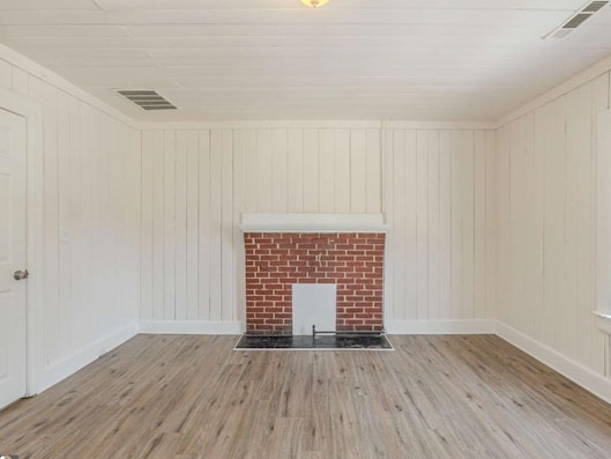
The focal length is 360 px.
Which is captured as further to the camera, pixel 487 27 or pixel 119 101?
pixel 119 101

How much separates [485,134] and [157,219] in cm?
420

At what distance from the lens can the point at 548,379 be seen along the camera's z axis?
3.03 metres

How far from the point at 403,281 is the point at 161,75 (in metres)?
3.40

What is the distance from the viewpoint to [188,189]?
4.48 meters

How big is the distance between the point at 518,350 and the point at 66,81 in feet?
16.8

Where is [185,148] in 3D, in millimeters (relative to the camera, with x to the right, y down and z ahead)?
(-1483, -1000, 4483)

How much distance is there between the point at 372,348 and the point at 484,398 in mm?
1309

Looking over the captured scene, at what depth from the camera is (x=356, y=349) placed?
3828 mm

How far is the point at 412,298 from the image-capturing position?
4.41 m

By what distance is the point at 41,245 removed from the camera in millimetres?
2957

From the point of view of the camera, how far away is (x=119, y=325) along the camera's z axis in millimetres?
4115

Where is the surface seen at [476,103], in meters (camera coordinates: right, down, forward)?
(1.80, -1.33, 3.74)

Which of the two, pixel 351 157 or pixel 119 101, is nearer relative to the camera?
pixel 119 101

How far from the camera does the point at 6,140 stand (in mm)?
2638

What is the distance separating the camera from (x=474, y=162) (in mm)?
4379

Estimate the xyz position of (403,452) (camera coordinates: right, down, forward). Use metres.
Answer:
(0.58, 1.31, 2.07)

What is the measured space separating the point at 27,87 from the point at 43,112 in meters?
0.21

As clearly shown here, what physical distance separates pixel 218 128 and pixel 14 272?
2.59 m

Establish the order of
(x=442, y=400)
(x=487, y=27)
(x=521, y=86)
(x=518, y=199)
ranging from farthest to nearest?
1. (x=518, y=199)
2. (x=521, y=86)
3. (x=442, y=400)
4. (x=487, y=27)

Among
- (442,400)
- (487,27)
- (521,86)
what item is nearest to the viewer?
(487,27)

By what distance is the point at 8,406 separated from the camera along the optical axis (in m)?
2.65

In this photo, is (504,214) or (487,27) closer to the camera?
(487,27)
